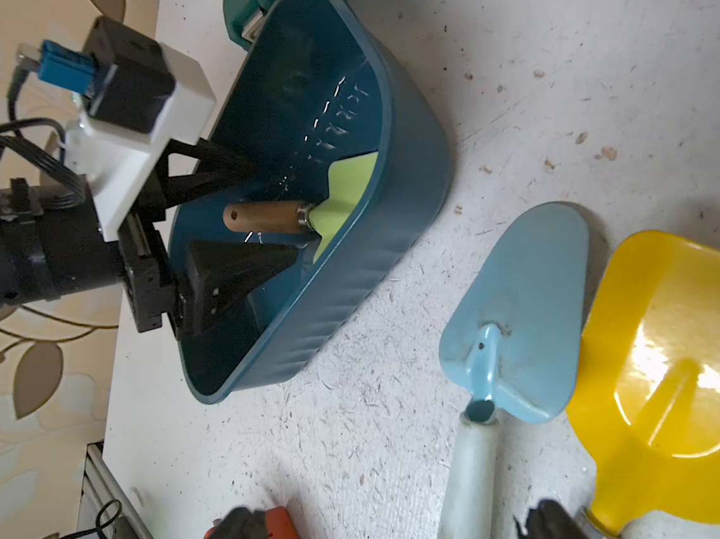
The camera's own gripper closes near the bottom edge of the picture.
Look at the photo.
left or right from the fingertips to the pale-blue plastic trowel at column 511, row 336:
Right
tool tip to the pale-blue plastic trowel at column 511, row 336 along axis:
9 cm
